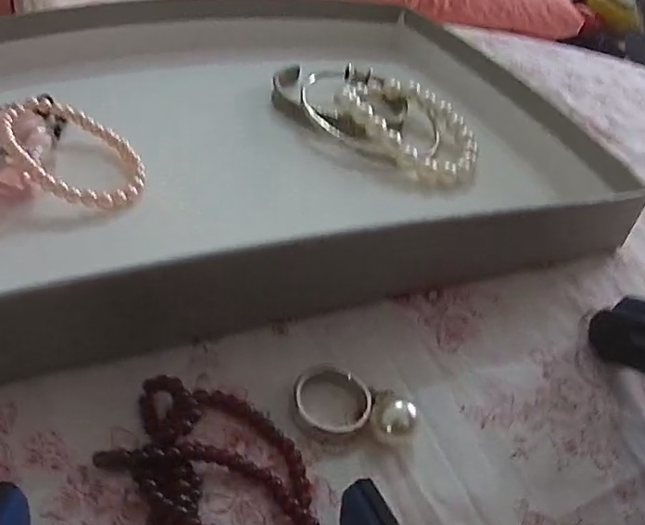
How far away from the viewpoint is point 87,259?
0.555ft

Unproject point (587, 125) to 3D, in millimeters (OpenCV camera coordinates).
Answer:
(189, -99, 362)

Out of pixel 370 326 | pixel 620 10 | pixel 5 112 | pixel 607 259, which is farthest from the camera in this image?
pixel 620 10

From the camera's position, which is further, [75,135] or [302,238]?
[75,135]

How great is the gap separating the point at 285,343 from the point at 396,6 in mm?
276

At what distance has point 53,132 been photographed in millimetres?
207

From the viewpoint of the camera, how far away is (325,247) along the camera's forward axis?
5.84 inches

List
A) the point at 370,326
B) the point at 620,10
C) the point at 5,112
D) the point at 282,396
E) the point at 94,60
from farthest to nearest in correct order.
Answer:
the point at 620,10
the point at 94,60
the point at 5,112
the point at 370,326
the point at 282,396

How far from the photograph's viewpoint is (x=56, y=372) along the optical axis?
0.450 ft

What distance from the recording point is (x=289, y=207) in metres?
0.209

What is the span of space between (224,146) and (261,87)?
0.062 m

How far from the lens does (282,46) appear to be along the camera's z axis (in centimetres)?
32.2

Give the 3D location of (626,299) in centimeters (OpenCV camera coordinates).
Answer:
(12.2, 0.9, 20.3)

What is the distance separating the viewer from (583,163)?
0.259m

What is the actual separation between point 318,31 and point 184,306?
24.8cm

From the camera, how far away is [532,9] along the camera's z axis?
1253 mm

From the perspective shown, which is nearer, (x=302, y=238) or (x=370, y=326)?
(x=302, y=238)

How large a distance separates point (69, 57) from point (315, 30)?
0.479 ft

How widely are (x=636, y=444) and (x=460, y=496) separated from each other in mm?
77

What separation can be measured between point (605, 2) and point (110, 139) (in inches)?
95.32

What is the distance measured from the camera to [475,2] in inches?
46.44

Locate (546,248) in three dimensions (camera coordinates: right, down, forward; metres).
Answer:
(0.086, -0.008, 0.207)
